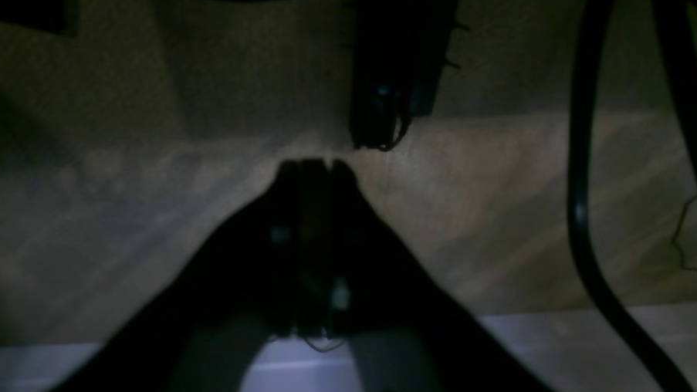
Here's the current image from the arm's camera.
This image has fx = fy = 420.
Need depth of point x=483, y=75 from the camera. 56.0 centimeters
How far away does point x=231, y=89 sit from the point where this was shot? 51.0 centimeters
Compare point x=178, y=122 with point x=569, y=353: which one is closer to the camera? Point x=178, y=122
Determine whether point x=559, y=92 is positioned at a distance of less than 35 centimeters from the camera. No
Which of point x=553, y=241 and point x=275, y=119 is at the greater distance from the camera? Point x=553, y=241
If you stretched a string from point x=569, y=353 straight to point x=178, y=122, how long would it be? 93.8 centimeters
